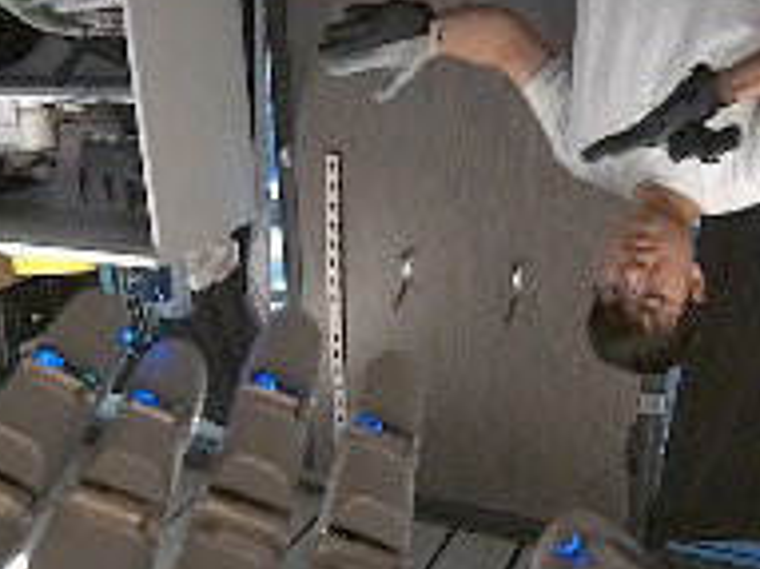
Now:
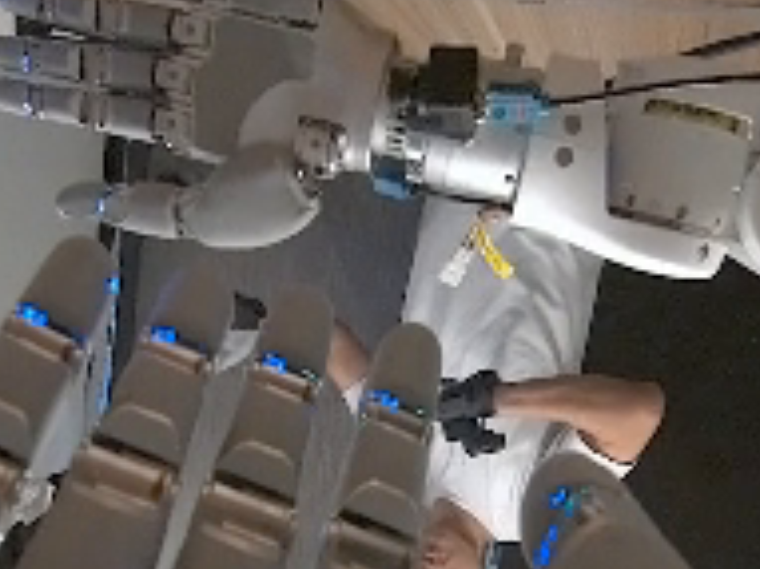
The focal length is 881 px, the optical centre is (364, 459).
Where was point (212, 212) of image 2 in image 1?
out of view
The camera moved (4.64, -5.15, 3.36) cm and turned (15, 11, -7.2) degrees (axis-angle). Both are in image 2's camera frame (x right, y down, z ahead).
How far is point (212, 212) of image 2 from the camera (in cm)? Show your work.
Same point in image 1: out of view, so can't triangulate
Depth by eye ≈ 58.5 cm
